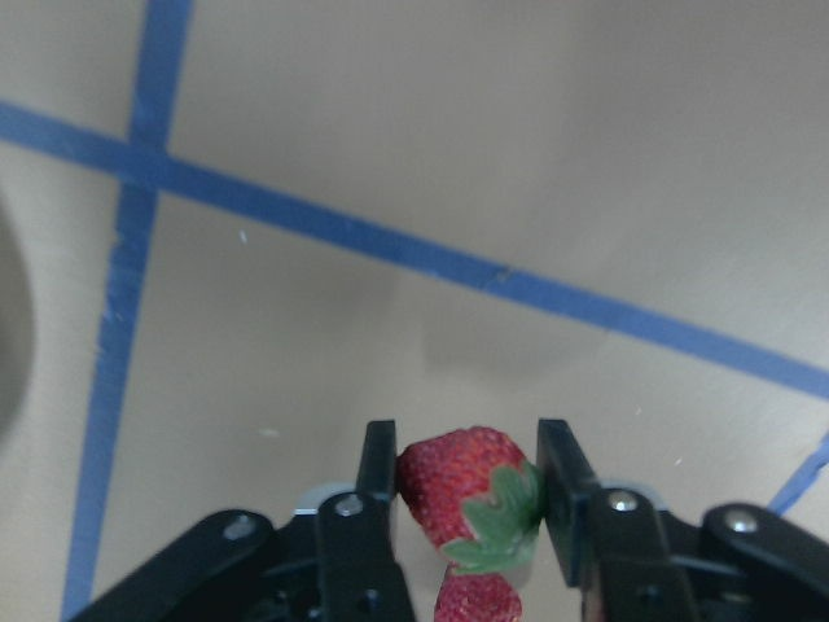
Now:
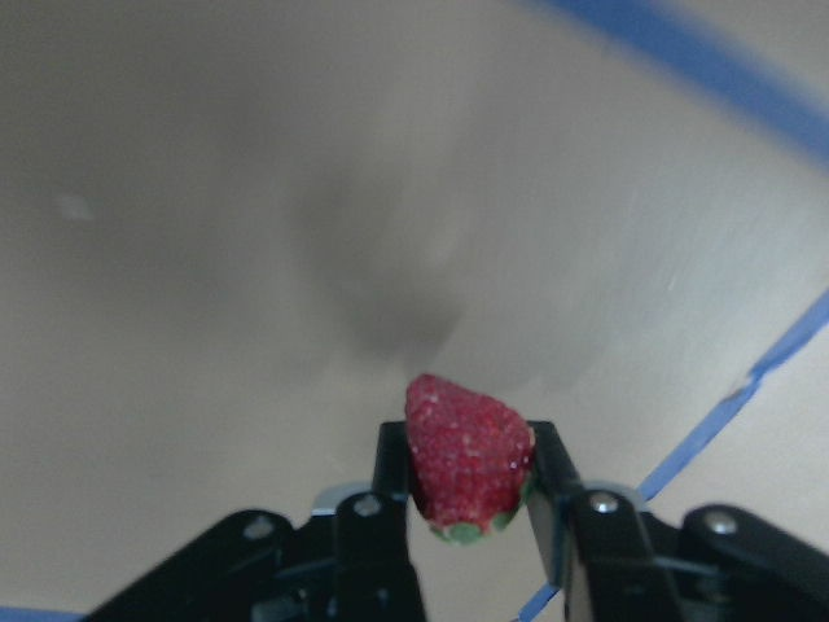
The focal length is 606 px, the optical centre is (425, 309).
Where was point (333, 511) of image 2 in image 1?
on the gripper
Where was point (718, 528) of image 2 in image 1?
on the gripper
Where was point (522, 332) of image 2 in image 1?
hidden
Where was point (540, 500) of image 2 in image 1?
on the gripper
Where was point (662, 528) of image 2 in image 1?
on the gripper
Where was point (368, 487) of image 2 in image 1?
on the gripper
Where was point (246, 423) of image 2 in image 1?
hidden
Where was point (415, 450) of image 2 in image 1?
moved
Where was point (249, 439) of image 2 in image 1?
hidden
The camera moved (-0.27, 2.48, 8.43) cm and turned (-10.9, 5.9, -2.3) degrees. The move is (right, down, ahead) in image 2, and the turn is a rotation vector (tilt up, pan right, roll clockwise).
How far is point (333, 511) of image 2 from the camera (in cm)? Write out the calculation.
Same point in image 1: it moves with the camera, so can't triangulate
Depth by eye: about 11.1 cm
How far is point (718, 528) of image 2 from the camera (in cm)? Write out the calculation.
Same point in image 1: it moves with the camera, so can't triangulate
Depth by eye: about 10.2 cm
